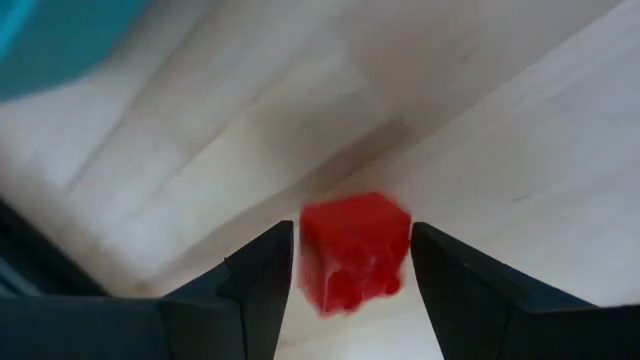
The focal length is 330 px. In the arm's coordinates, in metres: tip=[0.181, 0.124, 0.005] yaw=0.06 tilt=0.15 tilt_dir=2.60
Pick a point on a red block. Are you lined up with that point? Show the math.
Red block: at (354, 253)
Going straight down, the gripper lands at: (352, 239)
Error right in the image ≈ 0.001 m
Error up in the image ≈ 0.000 m
Image right, in the arm's axes = (cos(yaw), sin(yaw)) = (cos(0.06), sin(0.06)) = (0.998, 0.060)
Image up, in the arm's axes = (-sin(yaw), cos(yaw)) = (-0.060, 0.998)
Move = error right × image right + error up × image up = 0.001 × (0.998, 0.060) + 0.000 × (-0.060, 0.998) = (0.001, 0.000) m
Target = tip + move = (0.181, 0.124) + (0.001, 0.000) = (0.182, 0.124) m
Distance to move = √(0.001² + 0.000²) = 0.001 m
Lined up (within 0.02 m)? 0.001 < 0.02, so yes
